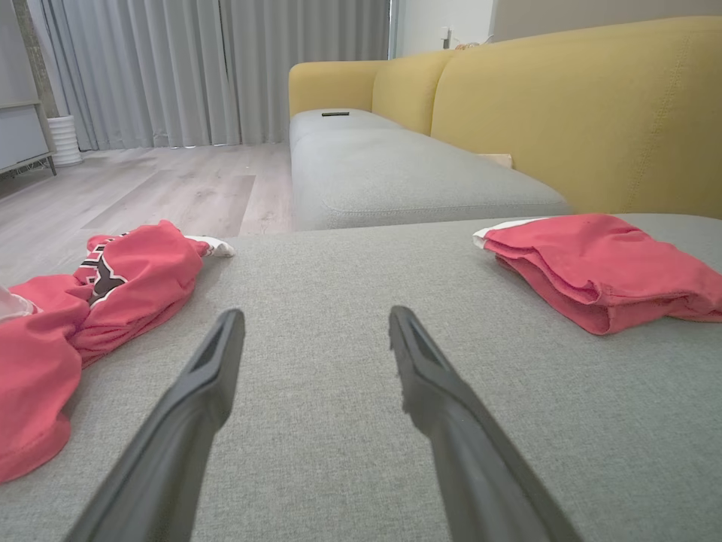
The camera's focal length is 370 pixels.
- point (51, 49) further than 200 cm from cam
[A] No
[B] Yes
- [B] Yes
